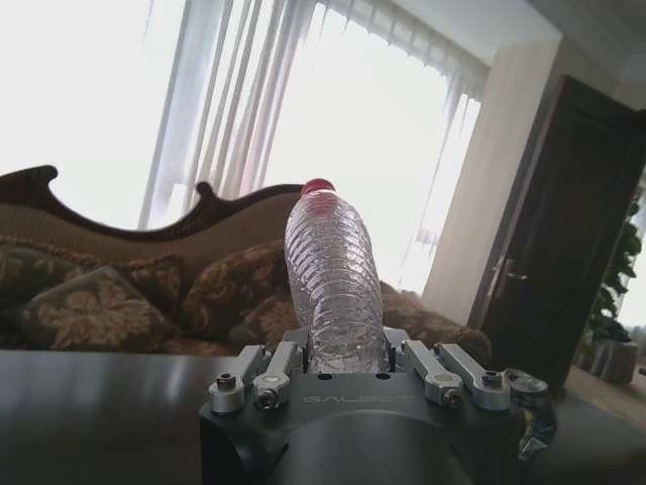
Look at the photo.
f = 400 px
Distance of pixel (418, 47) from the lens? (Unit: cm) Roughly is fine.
around 277 centimeters
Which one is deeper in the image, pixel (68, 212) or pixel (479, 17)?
pixel (479, 17)
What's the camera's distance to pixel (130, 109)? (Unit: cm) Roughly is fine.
around 199 centimeters
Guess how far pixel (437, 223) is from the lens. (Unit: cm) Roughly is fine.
around 329 centimeters
